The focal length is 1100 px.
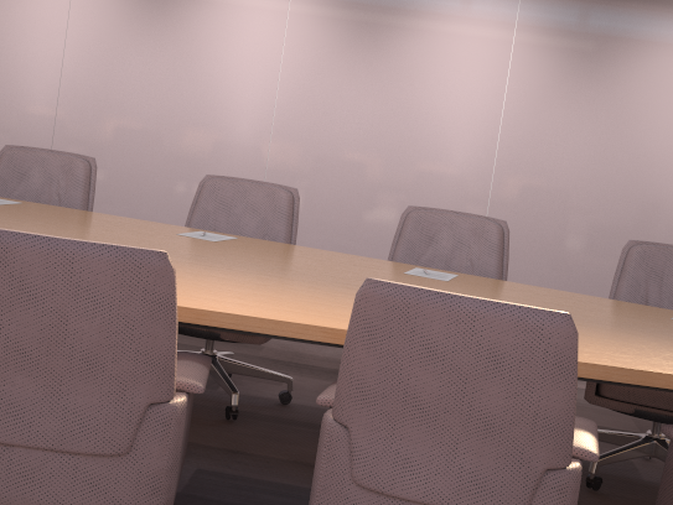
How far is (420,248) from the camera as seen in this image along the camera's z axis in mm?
4884

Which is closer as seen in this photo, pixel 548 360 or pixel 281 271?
pixel 548 360

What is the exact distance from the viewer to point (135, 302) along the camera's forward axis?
2376 millimetres

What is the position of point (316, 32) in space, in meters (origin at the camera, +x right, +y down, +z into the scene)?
(-0.14, -1.52, 7.53)

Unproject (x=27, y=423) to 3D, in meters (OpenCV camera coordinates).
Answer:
(-0.67, 0.37, 2.41)

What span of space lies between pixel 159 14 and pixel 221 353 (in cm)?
345

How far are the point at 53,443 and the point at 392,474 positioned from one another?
29.3 inches

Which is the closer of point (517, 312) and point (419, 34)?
point (517, 312)

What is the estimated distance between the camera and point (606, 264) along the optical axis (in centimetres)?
753

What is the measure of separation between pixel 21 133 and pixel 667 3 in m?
4.56

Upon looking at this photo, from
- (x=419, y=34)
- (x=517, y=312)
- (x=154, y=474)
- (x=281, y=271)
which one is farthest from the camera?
(x=419, y=34)

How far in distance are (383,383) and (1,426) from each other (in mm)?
840

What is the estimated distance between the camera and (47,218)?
421cm

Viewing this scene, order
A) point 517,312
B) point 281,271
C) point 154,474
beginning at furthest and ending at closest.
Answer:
point 281,271, point 154,474, point 517,312

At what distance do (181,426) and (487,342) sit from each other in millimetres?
738

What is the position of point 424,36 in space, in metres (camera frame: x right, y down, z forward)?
(0.60, -1.48, 7.47)

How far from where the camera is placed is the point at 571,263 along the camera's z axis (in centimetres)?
755

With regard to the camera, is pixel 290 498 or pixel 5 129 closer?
pixel 290 498

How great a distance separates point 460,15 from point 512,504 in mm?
5479

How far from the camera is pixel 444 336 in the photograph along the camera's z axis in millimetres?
2361

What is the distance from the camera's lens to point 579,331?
11.1 feet

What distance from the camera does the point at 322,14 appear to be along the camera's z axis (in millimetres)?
7512

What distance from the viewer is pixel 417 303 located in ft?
7.76
